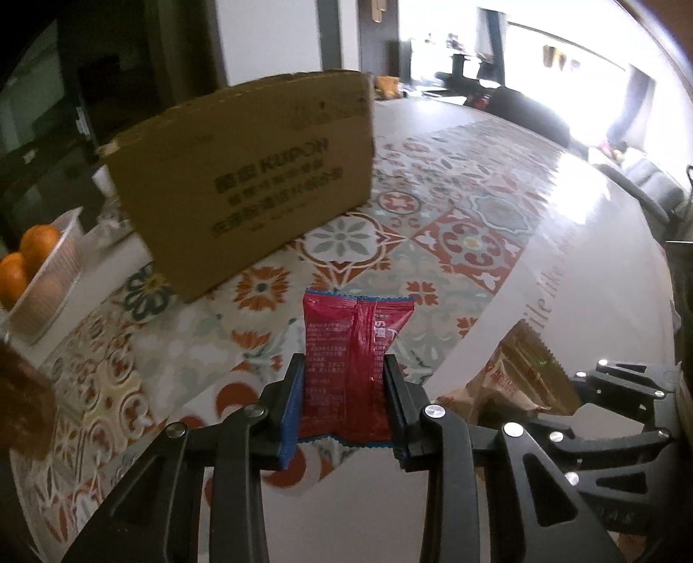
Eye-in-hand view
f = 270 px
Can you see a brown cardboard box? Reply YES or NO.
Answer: YES
